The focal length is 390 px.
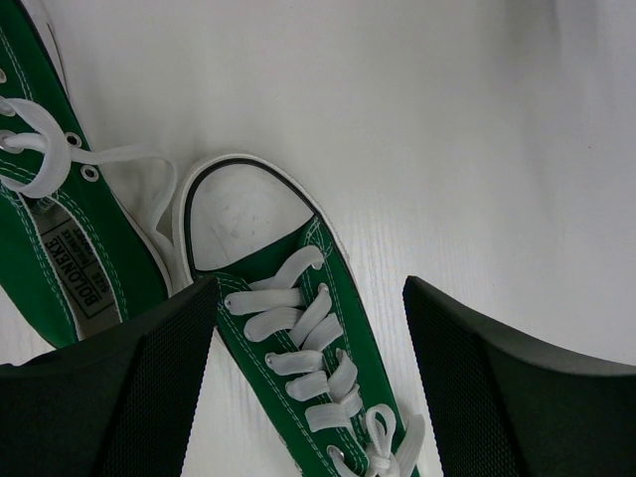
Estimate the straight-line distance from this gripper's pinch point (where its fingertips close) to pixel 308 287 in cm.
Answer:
5.3

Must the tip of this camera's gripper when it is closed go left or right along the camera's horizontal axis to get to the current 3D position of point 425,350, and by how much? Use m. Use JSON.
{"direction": "right", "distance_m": 0.038}

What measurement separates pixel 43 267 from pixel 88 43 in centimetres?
13.5

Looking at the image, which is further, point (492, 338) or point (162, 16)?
point (162, 16)

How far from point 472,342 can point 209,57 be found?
0.225 m

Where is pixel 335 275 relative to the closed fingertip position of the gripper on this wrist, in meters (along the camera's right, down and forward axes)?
(0.013, 0.002, 0.073)

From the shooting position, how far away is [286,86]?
9.84 inches

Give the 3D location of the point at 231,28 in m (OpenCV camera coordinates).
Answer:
(-0.055, -0.132, 0.241)

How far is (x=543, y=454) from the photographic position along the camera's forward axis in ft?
0.218

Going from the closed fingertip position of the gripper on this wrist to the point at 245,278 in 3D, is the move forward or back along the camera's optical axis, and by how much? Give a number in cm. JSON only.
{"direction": "forward", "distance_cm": 4.8}

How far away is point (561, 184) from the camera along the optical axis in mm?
310

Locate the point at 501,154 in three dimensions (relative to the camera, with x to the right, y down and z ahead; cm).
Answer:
(13.9, -6.5, 29.5)

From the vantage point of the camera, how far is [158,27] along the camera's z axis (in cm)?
23.0

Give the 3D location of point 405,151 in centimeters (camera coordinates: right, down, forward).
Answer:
(6.1, -6.2, 27.2)

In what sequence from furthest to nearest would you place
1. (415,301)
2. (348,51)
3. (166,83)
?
1. (348,51)
2. (166,83)
3. (415,301)

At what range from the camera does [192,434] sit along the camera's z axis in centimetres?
23.1

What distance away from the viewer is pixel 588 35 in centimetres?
32.2

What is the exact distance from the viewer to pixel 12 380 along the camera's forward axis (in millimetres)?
51

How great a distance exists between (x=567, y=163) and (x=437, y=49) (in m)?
0.142

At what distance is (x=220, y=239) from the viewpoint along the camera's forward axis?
0.196 m

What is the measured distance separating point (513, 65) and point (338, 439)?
29.4 cm

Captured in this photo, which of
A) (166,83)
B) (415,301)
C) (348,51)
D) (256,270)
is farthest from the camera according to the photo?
(348,51)

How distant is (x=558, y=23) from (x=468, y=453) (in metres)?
0.354

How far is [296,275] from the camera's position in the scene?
199mm

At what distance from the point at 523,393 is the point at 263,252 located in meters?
0.148

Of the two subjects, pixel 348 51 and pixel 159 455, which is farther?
pixel 348 51

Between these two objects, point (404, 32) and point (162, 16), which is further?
point (404, 32)
